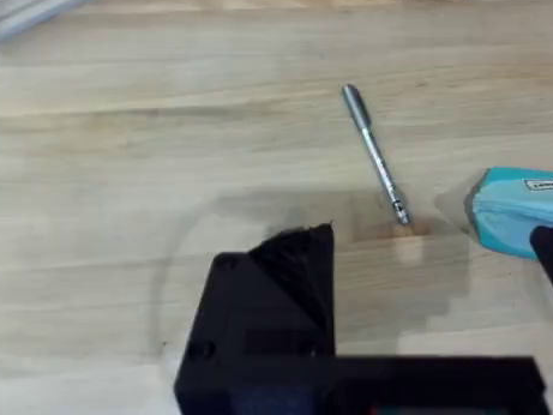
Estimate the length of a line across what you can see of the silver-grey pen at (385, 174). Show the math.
Real size ~ 14.3 cm
Edges: (347, 84), (406, 225)
Size in the image = sqrt((406 - 347)**2 + (225 - 84)**2) = 153 px
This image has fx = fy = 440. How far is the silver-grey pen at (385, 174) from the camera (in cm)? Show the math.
Distance = focal length * real size / size in the image = 440 * 14.3 / 153 = 41.1 cm
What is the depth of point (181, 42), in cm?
41.3
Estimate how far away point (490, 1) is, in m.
0.438
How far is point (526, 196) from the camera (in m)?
0.354
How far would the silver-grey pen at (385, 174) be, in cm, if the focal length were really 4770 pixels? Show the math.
Distance = focal length * real size / size in the image = 4770 * 14.3 / 153 = 445.8 cm
